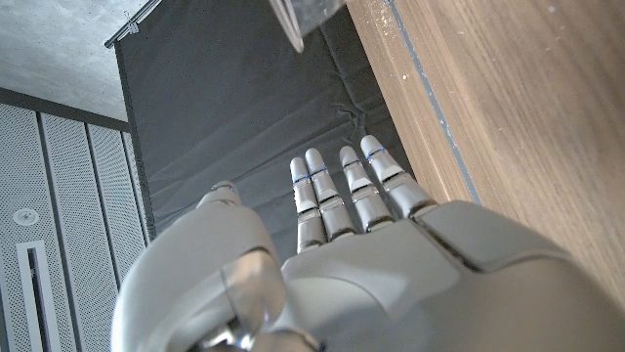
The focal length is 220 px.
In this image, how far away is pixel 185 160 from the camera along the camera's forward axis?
0.73 m

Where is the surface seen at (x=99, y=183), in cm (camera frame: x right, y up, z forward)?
(-124.6, -0.8, 129.9)

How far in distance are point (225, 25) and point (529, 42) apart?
2.732 feet

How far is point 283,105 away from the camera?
0.64 meters

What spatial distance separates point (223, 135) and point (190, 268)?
703mm

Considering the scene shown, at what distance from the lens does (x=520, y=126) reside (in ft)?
0.52

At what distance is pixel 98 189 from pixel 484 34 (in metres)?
1.77

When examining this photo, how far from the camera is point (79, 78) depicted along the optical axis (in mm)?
1142

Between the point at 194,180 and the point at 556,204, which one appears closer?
the point at 556,204

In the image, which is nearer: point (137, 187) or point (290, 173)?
point (290, 173)

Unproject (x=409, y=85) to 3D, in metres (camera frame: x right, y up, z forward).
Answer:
(0.161, 0.140, 0.343)

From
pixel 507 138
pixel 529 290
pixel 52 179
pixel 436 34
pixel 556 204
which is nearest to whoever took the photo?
pixel 529 290

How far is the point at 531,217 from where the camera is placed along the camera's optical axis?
18.0 centimetres

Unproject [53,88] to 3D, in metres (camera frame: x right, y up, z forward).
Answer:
(-1.343, 0.453, 1.149)

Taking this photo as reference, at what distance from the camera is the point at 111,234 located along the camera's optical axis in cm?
125.8

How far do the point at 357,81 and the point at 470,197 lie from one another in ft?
1.32

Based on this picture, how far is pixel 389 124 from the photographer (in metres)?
0.54

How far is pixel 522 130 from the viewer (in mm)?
157

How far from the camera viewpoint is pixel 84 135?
4.325 feet

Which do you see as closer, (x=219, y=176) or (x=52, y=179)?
(x=219, y=176)

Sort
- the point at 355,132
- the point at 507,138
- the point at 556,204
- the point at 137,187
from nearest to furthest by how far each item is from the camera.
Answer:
the point at 556,204 < the point at 507,138 < the point at 355,132 < the point at 137,187

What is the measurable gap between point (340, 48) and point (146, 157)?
0.75m

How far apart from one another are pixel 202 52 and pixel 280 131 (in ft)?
1.36
